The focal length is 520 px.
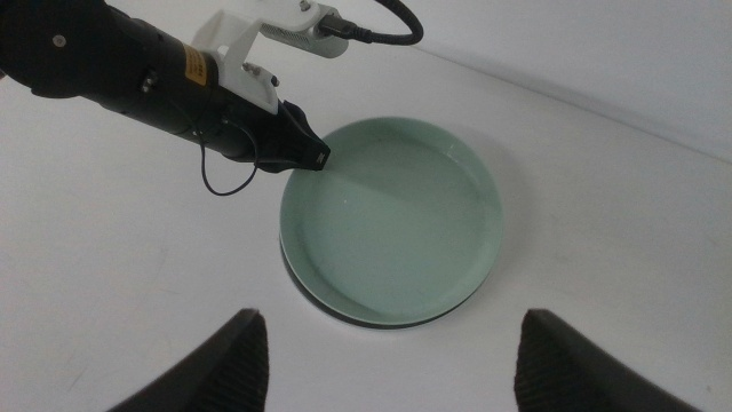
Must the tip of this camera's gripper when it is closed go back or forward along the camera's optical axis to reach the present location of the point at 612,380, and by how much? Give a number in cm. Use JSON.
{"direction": "back", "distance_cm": 3.5}

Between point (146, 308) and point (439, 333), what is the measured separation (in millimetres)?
243

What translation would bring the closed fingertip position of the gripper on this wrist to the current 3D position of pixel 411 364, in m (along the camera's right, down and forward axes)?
(0.032, 0.085, 0.269)

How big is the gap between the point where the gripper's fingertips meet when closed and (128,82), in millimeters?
229

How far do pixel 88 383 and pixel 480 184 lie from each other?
362 mm

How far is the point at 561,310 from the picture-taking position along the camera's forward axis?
400mm

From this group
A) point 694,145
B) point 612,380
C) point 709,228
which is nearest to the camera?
point 612,380

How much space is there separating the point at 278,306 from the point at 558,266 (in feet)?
0.76

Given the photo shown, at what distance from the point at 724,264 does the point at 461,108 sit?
0.26 m

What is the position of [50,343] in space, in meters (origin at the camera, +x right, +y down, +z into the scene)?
(-0.252, 0.111, 0.426)

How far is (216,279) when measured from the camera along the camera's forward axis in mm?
443

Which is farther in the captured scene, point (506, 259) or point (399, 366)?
point (506, 259)

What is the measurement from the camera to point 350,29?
0.37 metres

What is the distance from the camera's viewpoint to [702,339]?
378mm

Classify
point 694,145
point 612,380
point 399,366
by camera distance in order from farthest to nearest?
1. point 694,145
2. point 399,366
3. point 612,380

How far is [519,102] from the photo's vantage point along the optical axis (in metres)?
0.52

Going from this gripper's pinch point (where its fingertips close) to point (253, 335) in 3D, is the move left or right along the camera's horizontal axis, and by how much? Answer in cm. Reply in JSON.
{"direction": "left", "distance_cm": 2.8}

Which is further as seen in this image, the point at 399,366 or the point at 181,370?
the point at 399,366

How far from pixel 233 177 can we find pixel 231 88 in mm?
181

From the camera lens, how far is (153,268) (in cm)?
45.6

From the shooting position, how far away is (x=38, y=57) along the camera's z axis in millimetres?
241

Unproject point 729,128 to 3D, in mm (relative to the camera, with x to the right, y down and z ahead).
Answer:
(328, -71, 457)

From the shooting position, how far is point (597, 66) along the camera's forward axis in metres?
0.49

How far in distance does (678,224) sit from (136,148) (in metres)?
0.51

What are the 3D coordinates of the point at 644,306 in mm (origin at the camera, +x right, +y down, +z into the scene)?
(218, 74, 396)

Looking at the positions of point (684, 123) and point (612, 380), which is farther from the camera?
point (684, 123)

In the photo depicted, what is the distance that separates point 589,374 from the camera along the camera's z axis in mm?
86
